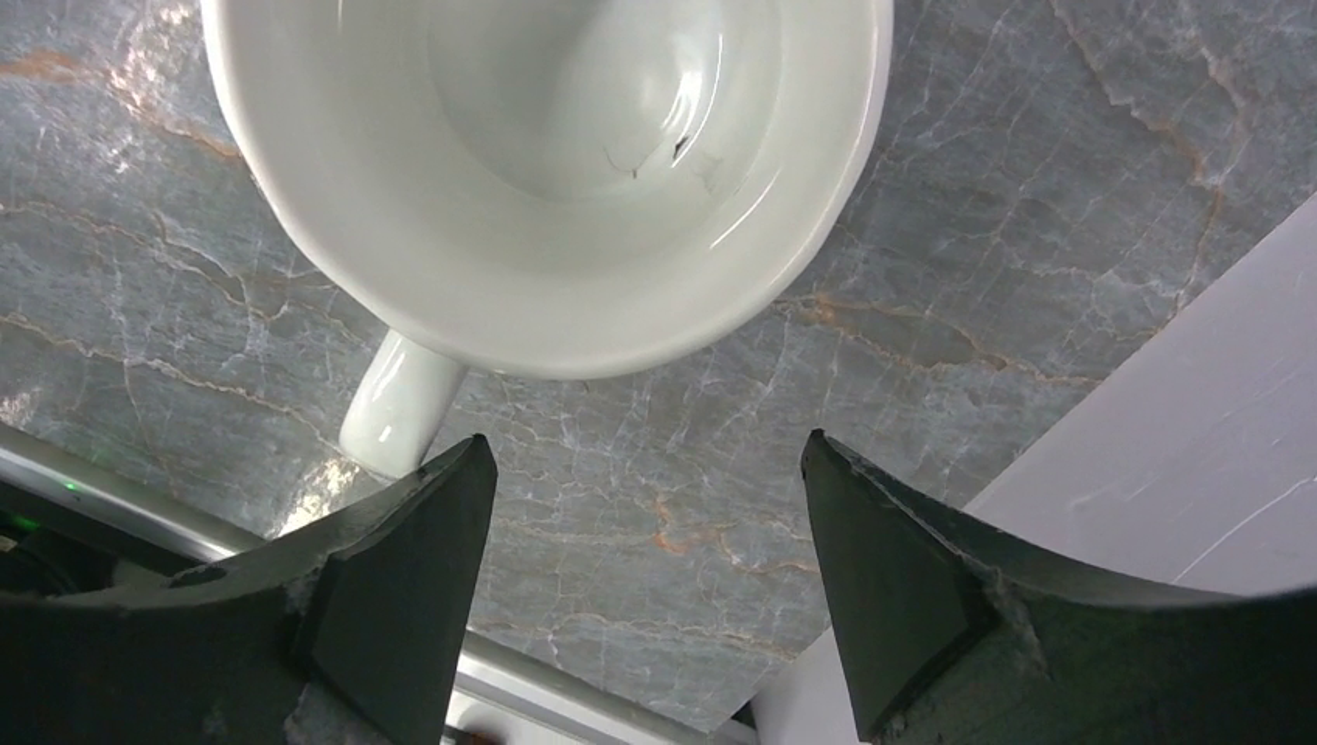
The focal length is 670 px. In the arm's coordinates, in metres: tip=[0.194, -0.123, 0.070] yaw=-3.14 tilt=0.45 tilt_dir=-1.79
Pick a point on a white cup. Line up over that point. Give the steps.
White cup: pixel (544, 155)
Going straight down, the gripper lands at: (627, 338)
Offset right in the image: about -0.022 m
Offset up in the image: about 0.056 m
Image right, in the arm's axes = (cos(yaw), sin(yaw)) = (cos(-3.14), sin(-3.14)) = (-1.000, -0.002)
Image up, in the arm's axes = (-sin(yaw), cos(yaw)) = (0.002, -1.000)
Move = offset right * image right + offset up * image up = -0.022 * (-1.000, -0.002) + 0.056 * (0.002, -1.000) = (0.022, -0.056) m
New position = tip + move = (0.194, -0.123) + (0.022, -0.056) = (0.216, -0.179) m
Length of the move = sqrt(0.022^2 + (-0.056)^2) = 0.060 m
Lined up before the move (within 0.02 m)? 0.060 >= 0.02, so no
